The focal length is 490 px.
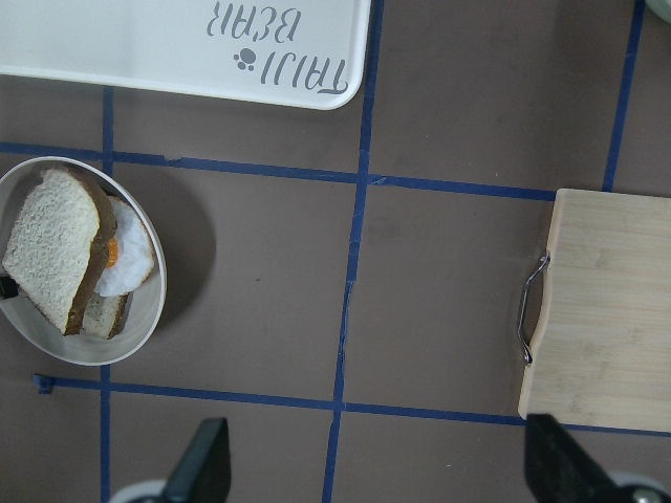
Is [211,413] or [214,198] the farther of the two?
[211,413]

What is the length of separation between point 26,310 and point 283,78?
13.10 inches

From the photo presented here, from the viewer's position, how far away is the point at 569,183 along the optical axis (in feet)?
1.525

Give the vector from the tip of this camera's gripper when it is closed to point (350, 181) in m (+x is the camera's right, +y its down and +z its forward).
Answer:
(0.001, -0.124, 0.306)

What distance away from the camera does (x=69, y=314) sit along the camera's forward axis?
0.440 meters

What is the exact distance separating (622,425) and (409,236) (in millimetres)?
293

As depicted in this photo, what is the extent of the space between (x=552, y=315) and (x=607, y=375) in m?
0.087

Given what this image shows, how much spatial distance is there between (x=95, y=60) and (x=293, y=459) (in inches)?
17.32

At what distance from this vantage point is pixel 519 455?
518 millimetres

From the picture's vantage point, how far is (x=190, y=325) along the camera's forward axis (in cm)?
49.2

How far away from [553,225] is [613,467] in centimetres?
27.8

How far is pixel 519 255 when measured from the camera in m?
0.478

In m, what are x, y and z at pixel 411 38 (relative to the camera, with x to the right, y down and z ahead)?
(0.067, -0.194, 0.442)

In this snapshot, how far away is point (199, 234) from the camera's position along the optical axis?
474mm

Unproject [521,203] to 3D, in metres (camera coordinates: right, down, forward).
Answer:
(0.177, -0.046, 0.469)

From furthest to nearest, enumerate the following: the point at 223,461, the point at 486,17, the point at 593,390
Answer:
the point at 593,390
the point at 486,17
the point at 223,461

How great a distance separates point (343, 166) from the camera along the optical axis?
0.463 m

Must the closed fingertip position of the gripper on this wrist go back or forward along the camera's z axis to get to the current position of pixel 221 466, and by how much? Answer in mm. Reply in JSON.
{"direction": "back", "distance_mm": 22}

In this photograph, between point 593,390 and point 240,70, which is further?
point 593,390

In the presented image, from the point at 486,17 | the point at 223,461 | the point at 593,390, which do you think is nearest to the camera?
the point at 223,461

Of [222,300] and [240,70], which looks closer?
[240,70]

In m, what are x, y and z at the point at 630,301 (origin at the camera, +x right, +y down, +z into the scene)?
(0.283, 0.048, 0.470)

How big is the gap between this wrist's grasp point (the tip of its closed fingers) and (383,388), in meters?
0.357

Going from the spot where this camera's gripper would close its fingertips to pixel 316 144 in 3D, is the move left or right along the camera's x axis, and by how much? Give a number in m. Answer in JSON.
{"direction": "left", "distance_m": 0.032}

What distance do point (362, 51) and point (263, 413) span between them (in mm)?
370

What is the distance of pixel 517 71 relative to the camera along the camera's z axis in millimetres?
447

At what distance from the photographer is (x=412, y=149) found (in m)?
0.460
